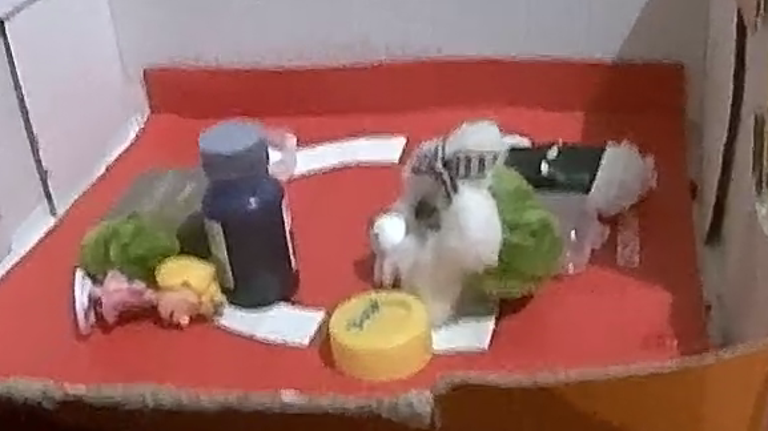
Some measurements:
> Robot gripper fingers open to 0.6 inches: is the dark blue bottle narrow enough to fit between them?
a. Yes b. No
b
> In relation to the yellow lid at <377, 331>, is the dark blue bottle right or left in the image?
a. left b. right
a
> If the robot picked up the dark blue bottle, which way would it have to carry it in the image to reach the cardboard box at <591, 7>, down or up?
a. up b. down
a
